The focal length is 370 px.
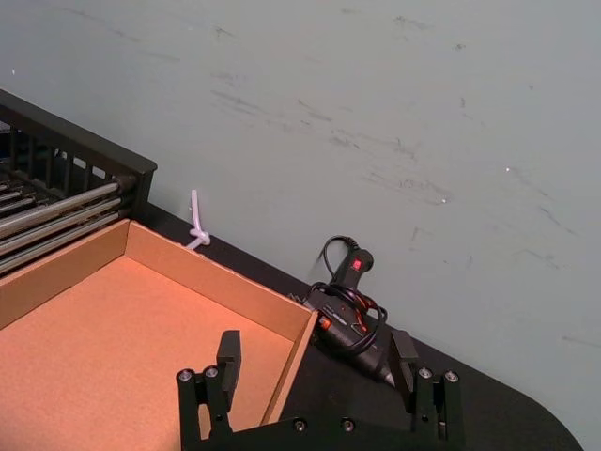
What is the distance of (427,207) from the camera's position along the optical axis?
14.84 inches

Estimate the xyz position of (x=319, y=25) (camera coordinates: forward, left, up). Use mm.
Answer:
(348, -16, 194)

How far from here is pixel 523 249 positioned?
365 millimetres

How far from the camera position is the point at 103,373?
0.252 m

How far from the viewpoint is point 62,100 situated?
0.464 m

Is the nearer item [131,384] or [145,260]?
[131,384]

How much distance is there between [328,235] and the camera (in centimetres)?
41.9

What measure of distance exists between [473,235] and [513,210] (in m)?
0.043

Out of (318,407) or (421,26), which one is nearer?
(318,407)

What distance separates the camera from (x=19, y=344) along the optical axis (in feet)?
0.816

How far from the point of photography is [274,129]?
15.49 inches

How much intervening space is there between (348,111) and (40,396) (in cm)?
33.4

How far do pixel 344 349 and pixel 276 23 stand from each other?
317 mm

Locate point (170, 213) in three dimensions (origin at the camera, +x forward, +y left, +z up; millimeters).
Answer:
(462, 165, 22)

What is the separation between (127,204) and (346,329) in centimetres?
23.6

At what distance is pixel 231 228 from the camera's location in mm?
452

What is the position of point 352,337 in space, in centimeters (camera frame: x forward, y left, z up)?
(33.6, -4.5, -9.7)

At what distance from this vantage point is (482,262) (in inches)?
14.98

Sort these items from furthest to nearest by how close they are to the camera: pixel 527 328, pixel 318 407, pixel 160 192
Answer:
pixel 160 192 > pixel 527 328 > pixel 318 407

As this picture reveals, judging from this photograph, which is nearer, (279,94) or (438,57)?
(438,57)

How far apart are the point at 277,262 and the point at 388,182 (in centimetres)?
16.3

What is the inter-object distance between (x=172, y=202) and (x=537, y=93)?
40.5 centimetres

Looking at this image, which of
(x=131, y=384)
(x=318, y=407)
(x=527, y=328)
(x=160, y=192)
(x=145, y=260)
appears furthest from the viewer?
(x=160, y=192)
